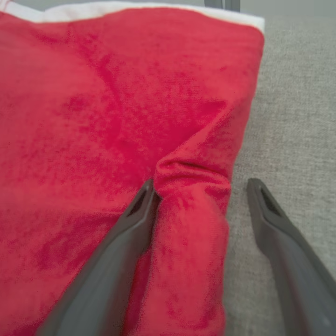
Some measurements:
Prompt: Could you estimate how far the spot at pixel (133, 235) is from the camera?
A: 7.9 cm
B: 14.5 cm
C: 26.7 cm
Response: A

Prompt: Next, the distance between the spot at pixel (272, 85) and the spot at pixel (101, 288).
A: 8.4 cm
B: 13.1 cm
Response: B

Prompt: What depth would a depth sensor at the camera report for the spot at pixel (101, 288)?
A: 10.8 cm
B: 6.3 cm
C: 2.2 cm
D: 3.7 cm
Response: B

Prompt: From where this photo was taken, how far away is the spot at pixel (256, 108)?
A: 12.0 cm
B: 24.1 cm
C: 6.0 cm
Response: A

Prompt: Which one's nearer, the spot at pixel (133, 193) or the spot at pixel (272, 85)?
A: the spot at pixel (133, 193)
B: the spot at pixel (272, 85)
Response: A

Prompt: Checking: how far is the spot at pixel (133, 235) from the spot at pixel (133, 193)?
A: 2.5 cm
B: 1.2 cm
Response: A

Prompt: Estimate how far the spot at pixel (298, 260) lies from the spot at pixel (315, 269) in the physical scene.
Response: 0.5 cm

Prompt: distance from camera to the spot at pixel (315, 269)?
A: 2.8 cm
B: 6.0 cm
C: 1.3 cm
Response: B

